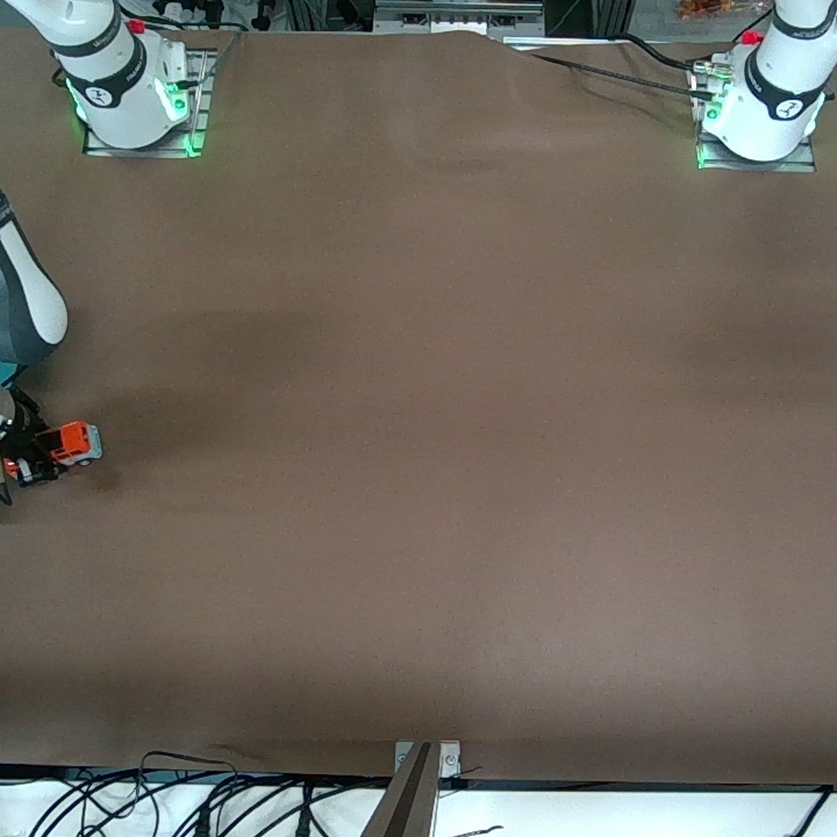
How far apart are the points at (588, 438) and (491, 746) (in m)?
0.437
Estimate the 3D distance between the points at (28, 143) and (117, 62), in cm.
26.4
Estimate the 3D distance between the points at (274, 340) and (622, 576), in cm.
61.1
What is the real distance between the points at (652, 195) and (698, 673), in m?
0.731
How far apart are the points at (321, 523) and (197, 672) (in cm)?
24.9
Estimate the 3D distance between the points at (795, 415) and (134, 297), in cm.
101.0
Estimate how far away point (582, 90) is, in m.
1.286
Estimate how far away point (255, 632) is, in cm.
100.8
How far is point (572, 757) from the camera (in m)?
0.959
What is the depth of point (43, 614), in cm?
101.8
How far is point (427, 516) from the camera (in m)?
1.058
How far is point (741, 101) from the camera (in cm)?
118.2
